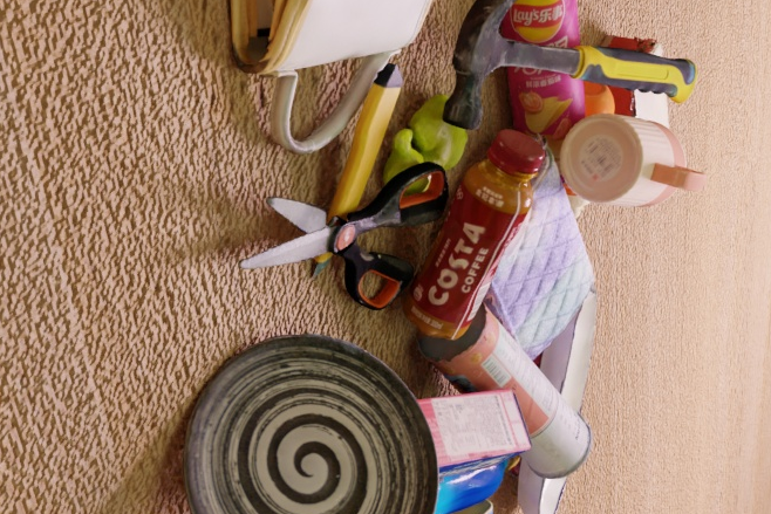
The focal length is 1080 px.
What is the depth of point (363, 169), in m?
0.751
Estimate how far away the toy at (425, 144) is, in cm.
85.5
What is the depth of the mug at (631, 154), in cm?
95.6
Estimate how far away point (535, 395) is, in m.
0.936
